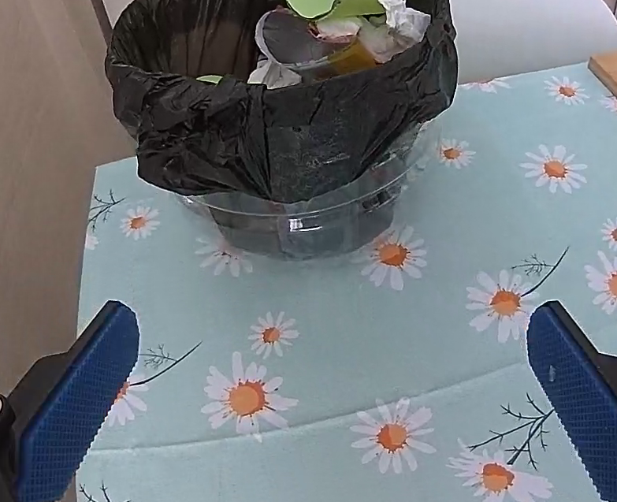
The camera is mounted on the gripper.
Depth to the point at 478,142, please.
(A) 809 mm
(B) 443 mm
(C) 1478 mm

(B)

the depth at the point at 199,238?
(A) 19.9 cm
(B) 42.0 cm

(B)

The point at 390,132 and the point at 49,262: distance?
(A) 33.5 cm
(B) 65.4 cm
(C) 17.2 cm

(B)

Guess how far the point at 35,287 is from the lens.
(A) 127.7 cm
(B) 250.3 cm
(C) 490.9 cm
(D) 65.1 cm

(D)

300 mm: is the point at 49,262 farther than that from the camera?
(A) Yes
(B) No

(A)

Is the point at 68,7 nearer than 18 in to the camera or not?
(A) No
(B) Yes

(A)

